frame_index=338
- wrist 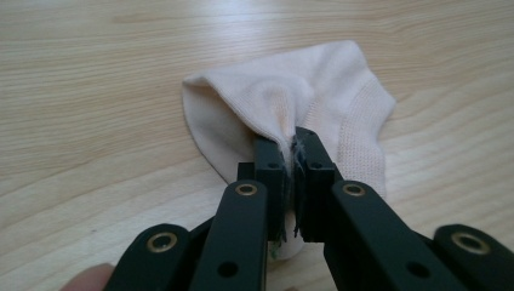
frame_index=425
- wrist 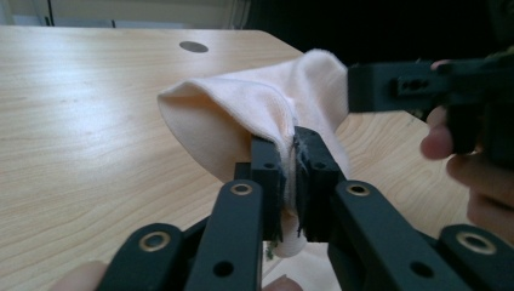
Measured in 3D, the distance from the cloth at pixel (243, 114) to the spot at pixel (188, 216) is 12.3 centimeters.
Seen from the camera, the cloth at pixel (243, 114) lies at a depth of 9.5 centimeters.
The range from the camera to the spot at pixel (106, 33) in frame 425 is 40.0 centimeters.
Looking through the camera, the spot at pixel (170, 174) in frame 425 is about 21.7 centimeters away.
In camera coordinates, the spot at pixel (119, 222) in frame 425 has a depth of 17.3 centimeters.
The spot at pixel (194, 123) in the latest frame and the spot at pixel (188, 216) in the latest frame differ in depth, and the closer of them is the spot at pixel (194, 123) in the latest frame.
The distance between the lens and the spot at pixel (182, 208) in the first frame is 10.4 centimeters.
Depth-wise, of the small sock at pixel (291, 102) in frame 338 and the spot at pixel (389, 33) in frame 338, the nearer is the small sock at pixel (291, 102) in frame 338.
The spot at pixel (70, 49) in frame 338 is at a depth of 14.0 centimeters.
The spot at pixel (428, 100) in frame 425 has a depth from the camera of 12.0 centimeters.
